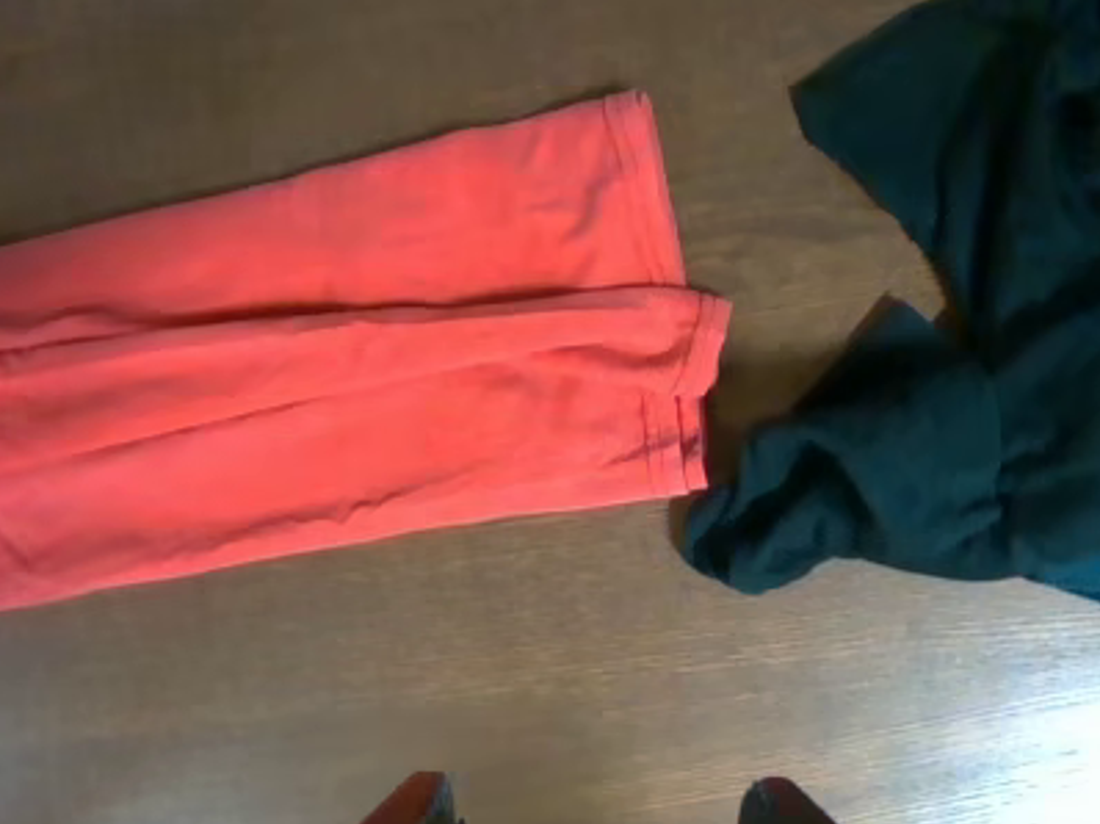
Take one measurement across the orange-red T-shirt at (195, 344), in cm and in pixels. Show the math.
Physical size ≈ 16.9 cm
Edge pixels: (170, 208), (236, 561)
Apparent size = √((236 − 170)² + (561 − 208)²) = 359 px
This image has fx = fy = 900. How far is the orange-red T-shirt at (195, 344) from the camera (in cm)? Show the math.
Depth = focal length × physical size ÷ apparent size = 900 × 16.9 ÷ 359 = 42.4 cm
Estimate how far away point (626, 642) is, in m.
0.411
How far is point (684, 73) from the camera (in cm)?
40.7
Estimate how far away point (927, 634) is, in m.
0.398
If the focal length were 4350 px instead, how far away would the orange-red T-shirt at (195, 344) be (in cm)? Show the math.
Depth = focal length × physical size ÷ apparent size = 4350 × 16.9 ÷ 359 = 204.8 cm
